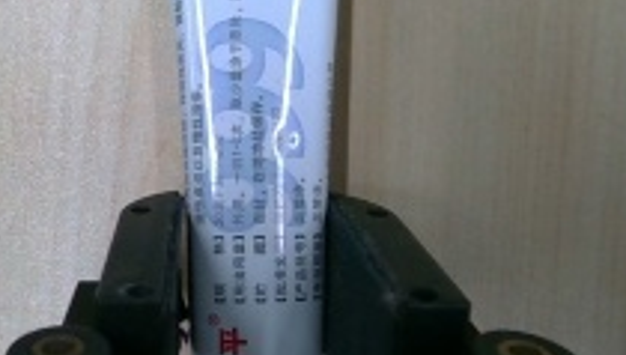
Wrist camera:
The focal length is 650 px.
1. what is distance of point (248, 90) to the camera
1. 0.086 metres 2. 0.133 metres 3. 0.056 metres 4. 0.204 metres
1.
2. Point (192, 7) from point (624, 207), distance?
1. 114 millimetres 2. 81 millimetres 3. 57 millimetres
2.
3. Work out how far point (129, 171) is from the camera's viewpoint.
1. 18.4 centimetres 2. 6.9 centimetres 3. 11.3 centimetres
3.
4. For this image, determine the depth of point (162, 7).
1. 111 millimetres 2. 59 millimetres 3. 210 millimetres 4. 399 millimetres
1.
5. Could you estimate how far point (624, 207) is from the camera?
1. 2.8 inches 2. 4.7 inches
2.
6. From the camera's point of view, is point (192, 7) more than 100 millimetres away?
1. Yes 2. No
2.
